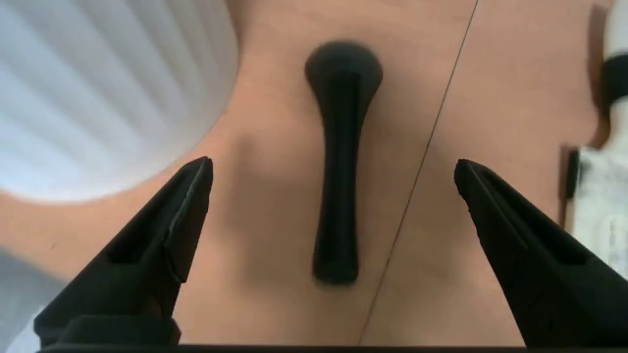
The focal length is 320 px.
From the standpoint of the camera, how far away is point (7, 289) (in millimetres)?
164

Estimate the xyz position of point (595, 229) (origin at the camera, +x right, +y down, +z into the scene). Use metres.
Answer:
(0.145, 0.027, 0.162)

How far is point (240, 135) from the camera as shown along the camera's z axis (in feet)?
0.643

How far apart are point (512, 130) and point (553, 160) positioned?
0.094 ft

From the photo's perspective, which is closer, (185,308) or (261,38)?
(185,308)

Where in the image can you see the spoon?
(337, 226)

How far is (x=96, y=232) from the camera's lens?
0.174 meters

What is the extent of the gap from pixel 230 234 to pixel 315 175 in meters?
0.058

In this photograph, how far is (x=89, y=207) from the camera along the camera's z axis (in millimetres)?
178

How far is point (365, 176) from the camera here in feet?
0.616

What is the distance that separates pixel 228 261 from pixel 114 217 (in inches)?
2.76

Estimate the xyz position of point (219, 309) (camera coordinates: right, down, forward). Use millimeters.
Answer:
(-47, 66, 158)

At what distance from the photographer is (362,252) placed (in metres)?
0.169

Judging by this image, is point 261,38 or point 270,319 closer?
point 270,319

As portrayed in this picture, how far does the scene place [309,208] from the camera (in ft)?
0.585

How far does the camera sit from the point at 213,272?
16.5 cm

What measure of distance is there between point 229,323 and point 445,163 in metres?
0.150
